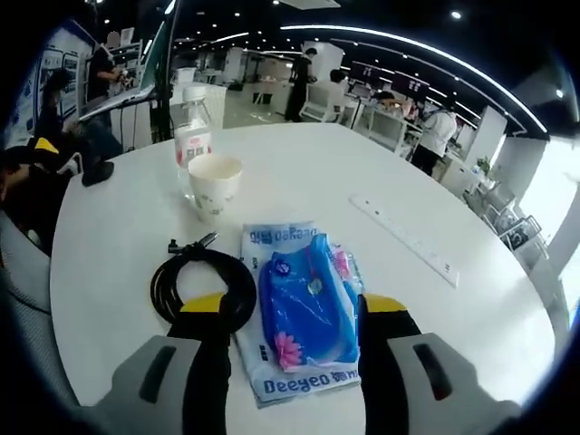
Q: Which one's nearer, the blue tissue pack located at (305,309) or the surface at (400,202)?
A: the blue tissue pack located at (305,309)
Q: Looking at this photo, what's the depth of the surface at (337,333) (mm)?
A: 135 millimeters
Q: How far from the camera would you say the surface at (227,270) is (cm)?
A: 19.9 centimeters
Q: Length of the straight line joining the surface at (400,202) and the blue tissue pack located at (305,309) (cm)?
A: 38.4 centimeters
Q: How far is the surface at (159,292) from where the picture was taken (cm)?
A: 15.0 centimeters
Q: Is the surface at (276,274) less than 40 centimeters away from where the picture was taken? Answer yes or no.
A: yes
